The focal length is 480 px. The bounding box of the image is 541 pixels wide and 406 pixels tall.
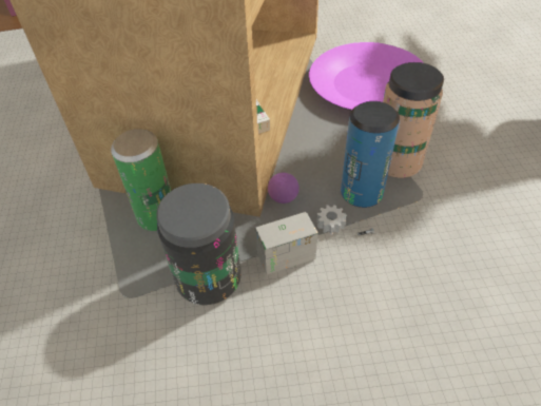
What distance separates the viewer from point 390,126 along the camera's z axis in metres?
0.527

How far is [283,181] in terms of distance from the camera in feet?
1.990

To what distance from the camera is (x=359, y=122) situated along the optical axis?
531mm

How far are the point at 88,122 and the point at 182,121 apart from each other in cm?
12.9

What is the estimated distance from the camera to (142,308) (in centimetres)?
54.3

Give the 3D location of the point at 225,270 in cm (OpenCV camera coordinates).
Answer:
(-4.7, 7.0, 50.2)

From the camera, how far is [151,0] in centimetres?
41.4

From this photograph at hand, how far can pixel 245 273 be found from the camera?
570mm

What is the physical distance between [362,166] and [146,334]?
0.308m

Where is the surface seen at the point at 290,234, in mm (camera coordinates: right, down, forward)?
(21, 35, 537)

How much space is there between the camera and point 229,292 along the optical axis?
53.7 centimetres

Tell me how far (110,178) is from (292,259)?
0.889 feet

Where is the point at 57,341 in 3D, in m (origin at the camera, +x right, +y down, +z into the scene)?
(-0.235, 0.153, 0.519)

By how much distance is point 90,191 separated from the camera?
2.163ft

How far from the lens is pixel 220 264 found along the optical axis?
48.8 cm
